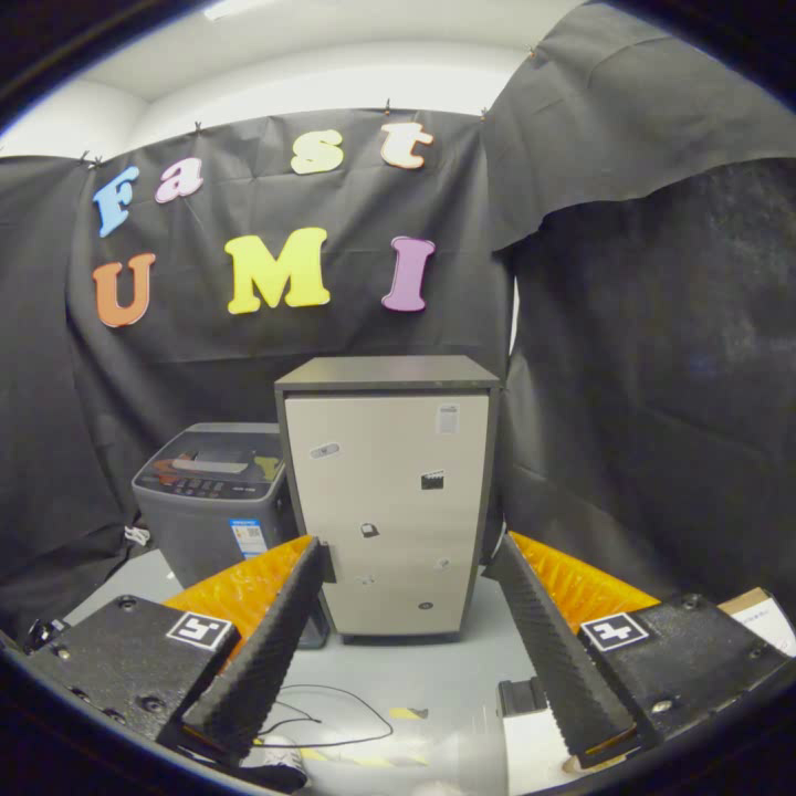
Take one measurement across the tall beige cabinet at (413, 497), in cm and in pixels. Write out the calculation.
Physical size: about 38.3 cm
Endpoints: (291, 497), (491, 497)
Apparent size = 491 - 291 = 200 px
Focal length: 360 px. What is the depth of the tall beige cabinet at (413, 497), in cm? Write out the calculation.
Depth = focal length * physical size / apparent size = 360 * 38.3 / 200 = 68.9 cm
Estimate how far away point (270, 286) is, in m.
1.060
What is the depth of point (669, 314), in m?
0.480
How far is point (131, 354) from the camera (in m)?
1.060
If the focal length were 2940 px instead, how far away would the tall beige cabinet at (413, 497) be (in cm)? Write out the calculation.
Depth = focal length * physical size / apparent size = 2940 * 38.3 / 200 = 563.0 cm
